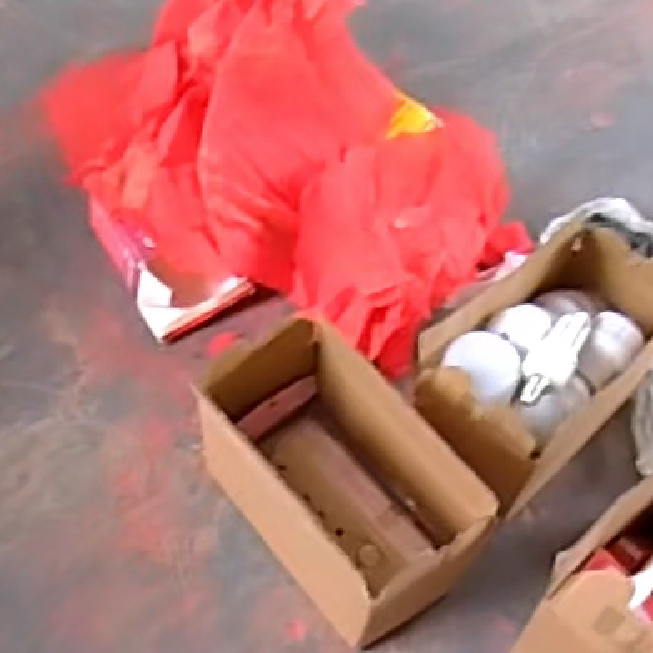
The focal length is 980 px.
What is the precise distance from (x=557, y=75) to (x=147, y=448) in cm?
64.0

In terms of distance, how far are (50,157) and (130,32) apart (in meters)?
0.21

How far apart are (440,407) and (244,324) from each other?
27.1cm

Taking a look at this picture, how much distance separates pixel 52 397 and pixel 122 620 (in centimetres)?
21.6

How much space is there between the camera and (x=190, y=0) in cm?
110.6

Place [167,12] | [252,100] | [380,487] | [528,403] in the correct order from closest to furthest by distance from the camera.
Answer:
[528,403]
[380,487]
[252,100]
[167,12]

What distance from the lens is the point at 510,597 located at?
0.81 m

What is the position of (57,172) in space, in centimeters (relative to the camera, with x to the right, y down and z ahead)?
(-27.8, -15.9, 101.3)

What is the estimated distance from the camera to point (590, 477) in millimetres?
867

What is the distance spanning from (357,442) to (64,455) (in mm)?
253

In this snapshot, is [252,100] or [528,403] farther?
[252,100]

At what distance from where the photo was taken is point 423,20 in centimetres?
119.7

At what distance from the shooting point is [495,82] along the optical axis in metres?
1.13

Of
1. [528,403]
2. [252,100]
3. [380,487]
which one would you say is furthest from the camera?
[252,100]

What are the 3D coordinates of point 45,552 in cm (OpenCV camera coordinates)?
(-22.9, 18.4, 78.5)

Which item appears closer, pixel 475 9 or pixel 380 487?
pixel 380 487

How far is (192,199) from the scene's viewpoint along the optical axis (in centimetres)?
88.9

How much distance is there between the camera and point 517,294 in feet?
2.50

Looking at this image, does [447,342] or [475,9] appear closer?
[447,342]

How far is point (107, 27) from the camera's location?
3.775 ft

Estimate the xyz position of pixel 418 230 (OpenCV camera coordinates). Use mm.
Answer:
(84, -87, 898)

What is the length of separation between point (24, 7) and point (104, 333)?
0.49 metres

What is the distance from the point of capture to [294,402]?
0.80 m
